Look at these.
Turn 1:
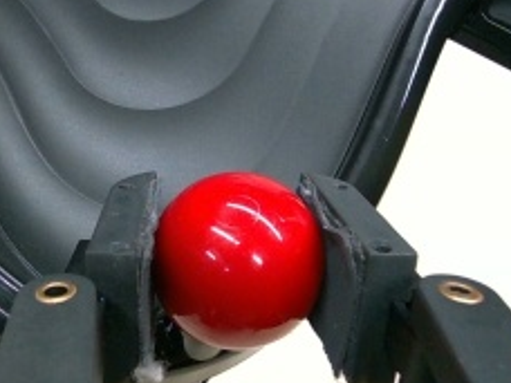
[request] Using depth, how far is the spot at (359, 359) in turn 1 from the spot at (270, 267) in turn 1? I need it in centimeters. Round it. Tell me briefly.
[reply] I get 2 centimetres.
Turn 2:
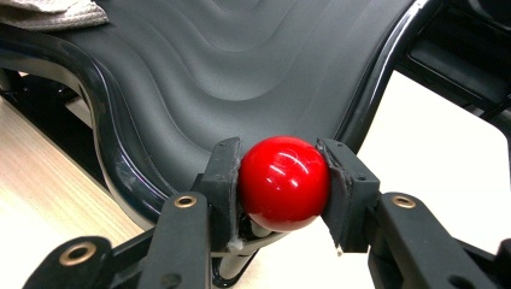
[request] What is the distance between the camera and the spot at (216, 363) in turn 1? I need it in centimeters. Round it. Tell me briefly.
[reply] Maybe 10 centimetres.
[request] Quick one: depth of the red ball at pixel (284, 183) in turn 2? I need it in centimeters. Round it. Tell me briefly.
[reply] 8 centimetres.
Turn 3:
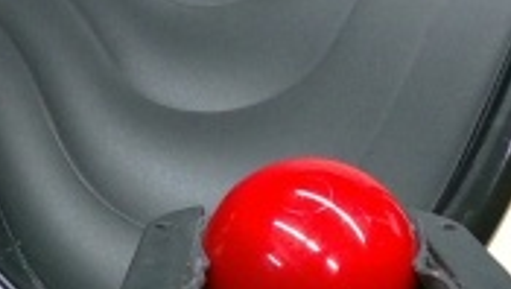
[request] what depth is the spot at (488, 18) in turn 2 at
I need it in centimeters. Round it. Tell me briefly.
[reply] I'd estimate 87 centimetres.
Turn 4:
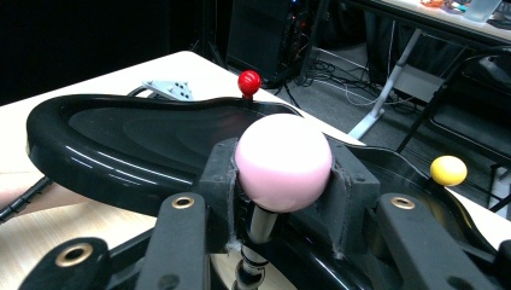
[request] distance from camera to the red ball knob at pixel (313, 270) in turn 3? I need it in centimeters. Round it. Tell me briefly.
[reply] Estimated at 8 centimetres.
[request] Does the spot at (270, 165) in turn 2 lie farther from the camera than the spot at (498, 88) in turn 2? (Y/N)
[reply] N.
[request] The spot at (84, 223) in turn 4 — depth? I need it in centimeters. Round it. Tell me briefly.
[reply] Somewhere near 32 centimetres.
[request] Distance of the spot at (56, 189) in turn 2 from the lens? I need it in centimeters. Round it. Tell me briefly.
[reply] It's 20 centimetres away.
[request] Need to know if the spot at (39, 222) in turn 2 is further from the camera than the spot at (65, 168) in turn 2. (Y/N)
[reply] N.
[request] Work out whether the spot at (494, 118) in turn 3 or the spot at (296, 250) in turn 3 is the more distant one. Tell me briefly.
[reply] The farther one is the spot at (494, 118) in turn 3.
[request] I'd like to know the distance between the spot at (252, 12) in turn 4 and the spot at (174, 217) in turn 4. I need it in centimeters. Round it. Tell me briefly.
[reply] 173 centimetres or so.
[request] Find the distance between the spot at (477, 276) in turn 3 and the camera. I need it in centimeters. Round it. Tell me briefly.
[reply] Looks like 8 centimetres.
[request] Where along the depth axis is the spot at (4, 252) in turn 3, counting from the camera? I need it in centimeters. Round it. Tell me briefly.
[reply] About 13 centimetres from the camera.
